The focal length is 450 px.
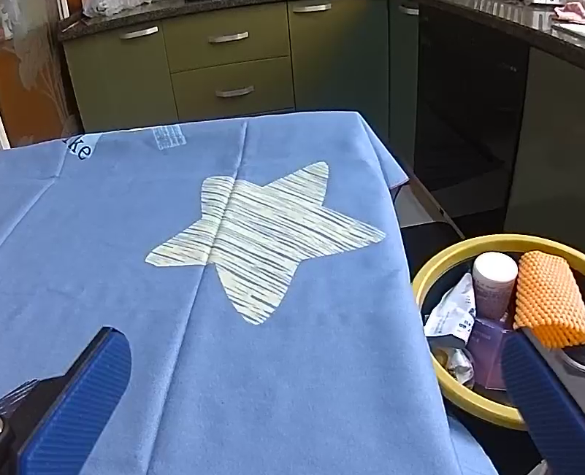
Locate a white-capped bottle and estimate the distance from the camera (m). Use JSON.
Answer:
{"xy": [495, 284], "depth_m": 0.402}

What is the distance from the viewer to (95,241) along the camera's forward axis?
42.7cm

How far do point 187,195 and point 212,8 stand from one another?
1242 millimetres

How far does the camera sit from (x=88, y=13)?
60.63 inches

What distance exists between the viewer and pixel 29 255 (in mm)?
414

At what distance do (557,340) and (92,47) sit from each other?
1.670 metres

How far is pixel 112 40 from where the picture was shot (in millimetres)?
1438

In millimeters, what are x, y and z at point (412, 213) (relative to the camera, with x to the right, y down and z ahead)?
(440, -87, 1615)

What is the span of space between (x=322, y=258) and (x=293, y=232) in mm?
47

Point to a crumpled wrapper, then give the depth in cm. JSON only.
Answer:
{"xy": [451, 314], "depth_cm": 37.6}

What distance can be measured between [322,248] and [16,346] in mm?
279

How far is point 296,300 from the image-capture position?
339 mm

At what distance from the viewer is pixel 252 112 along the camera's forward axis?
1.698m

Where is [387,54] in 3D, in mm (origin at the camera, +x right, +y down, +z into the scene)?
(369, -716, 1630)

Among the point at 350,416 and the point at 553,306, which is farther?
the point at 553,306

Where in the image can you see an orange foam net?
(550, 299)

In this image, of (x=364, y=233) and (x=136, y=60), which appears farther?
(x=136, y=60)

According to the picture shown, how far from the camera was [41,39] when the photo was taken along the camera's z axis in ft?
4.231

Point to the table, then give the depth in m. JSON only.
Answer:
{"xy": [174, 387], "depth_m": 0.284}

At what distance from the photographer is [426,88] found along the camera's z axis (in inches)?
54.79

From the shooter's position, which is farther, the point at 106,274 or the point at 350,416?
the point at 106,274
